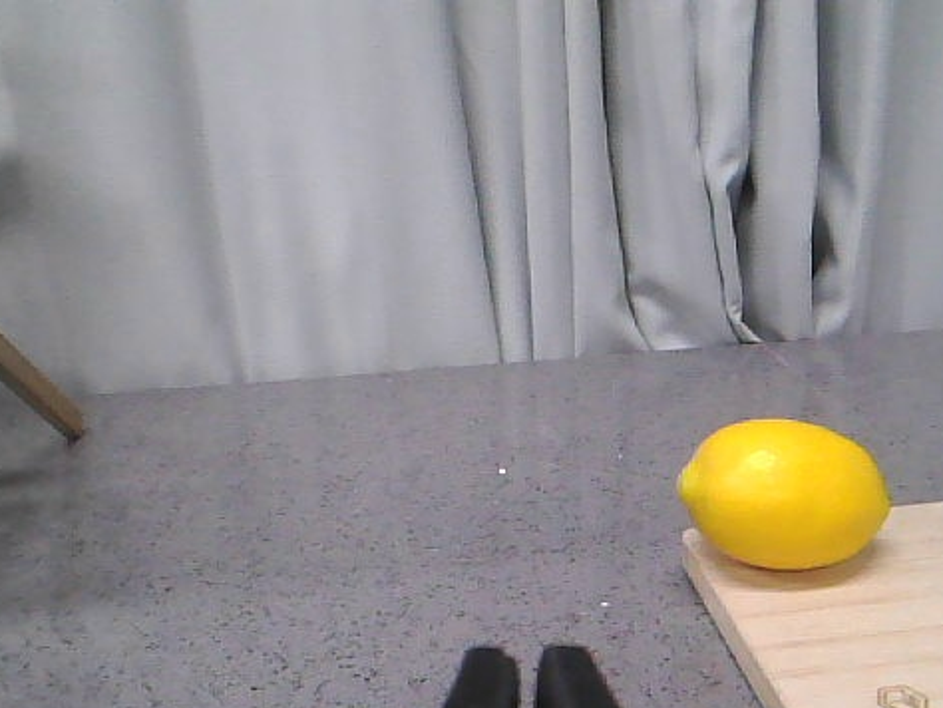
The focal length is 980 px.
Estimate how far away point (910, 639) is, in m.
0.373
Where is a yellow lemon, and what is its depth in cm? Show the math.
Pixel: (786, 496)
Opposite edges: (679, 494), (886, 494)
Size in the image = 886 - 679 = 207 px
Real size: about 8.3 cm
Distance from the camera = focal length * real size / size in the image = 980 * 8.3 / 207 = 39.3 cm
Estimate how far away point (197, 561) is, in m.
0.490
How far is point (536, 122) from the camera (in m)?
0.688
